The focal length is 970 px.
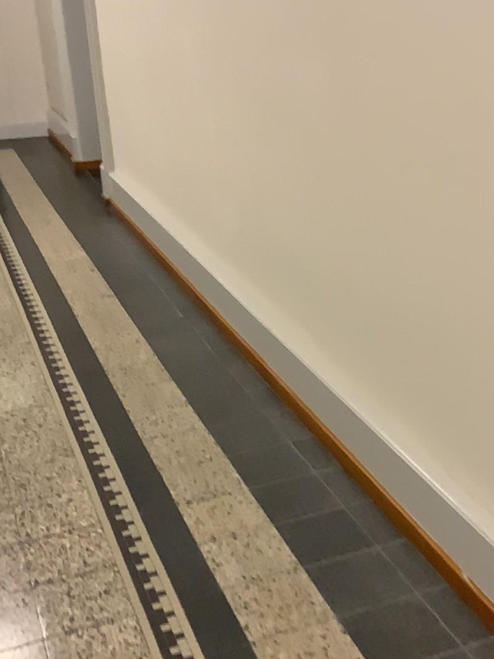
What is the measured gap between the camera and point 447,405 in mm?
2167

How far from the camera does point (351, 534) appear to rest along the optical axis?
2.40 meters

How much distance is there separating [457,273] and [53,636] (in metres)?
1.16

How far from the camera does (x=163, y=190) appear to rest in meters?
4.68

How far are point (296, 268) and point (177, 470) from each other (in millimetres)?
705

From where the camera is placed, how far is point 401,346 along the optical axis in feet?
7.66

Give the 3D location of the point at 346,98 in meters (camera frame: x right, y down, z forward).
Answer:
(0.25, -0.57, 2.40)

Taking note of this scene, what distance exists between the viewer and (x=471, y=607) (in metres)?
2.08

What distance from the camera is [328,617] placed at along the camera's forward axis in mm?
2091

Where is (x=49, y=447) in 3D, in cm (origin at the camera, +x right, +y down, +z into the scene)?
(-59, 36, 295)

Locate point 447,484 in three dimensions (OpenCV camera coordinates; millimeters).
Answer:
(460, 354, 2193)

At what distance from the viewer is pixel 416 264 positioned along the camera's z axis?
7.18ft

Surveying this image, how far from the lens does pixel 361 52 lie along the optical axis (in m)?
2.29

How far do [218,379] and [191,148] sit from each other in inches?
43.7

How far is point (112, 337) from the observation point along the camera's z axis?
3731mm
